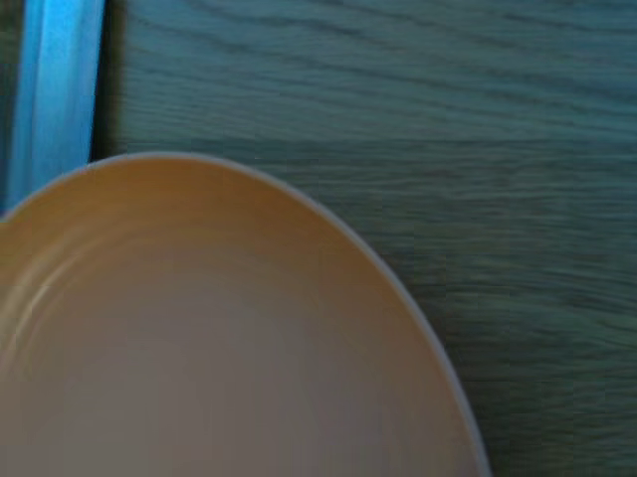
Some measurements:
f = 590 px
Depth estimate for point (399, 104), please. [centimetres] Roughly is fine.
20
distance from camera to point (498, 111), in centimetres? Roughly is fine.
19
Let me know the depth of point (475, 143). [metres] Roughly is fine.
0.19
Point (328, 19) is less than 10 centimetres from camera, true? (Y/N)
N
